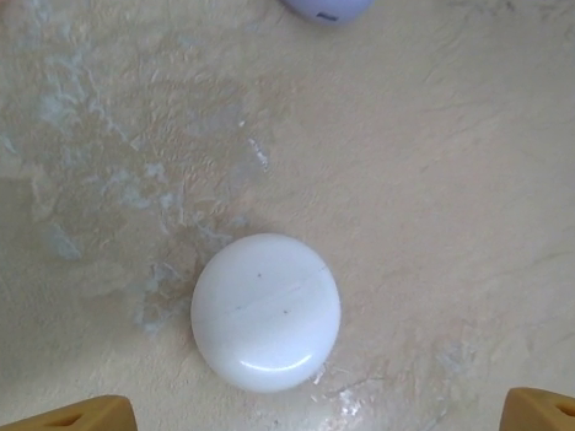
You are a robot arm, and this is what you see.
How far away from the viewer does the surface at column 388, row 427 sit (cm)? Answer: About 18.4cm
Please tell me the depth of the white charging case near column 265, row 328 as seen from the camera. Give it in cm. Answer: About 14.3cm
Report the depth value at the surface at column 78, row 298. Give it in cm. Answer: About 13.9cm
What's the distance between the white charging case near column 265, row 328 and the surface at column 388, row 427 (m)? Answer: About 0.080m
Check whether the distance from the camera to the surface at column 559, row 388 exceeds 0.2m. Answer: Yes
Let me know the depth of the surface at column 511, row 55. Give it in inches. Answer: About 10.2in
